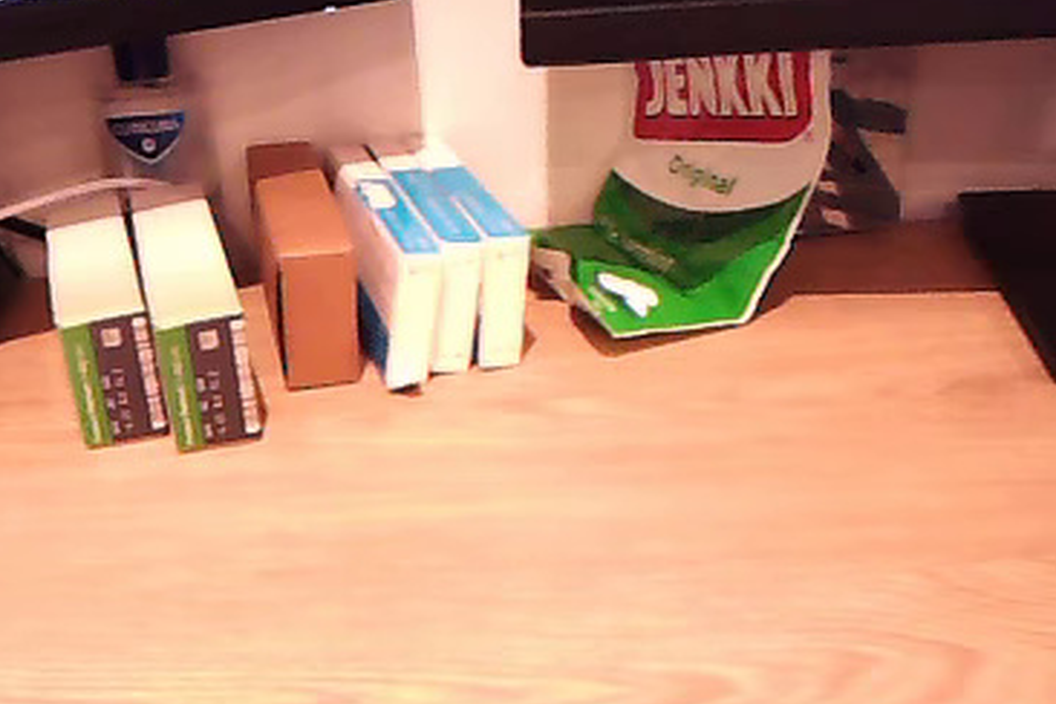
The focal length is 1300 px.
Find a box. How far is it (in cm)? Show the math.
Position in the image: (96, 298)
Edges: (60, 335), (145, 315)
Span in the image = √((145 - 60)² + (335 - 315)²) = 87 px
Physical span ≈ 3.0 cm
Distance from the camera = focal length × physical span / span in the image = 1300 × 3.0 / 87 = 44.8 cm
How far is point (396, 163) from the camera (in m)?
0.569
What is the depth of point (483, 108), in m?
0.584
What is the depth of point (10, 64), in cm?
57.0
